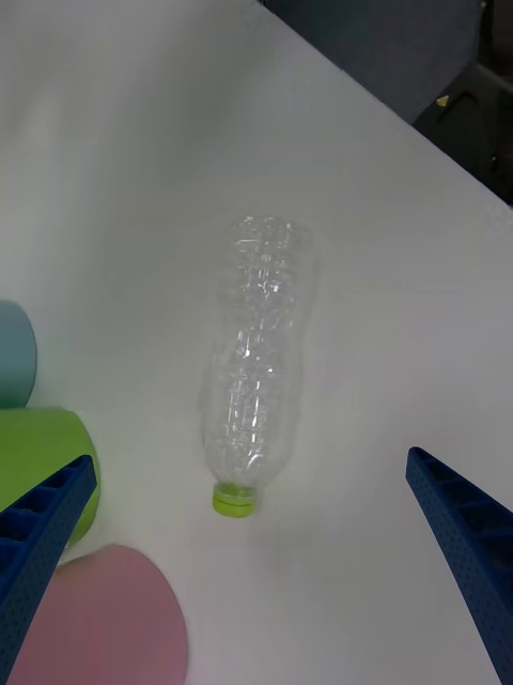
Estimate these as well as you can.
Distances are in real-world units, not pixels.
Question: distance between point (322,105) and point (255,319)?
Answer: 163 mm.

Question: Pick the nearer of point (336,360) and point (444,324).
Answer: Point (444,324).

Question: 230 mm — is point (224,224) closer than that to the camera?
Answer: No.

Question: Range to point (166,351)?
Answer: 378 mm.

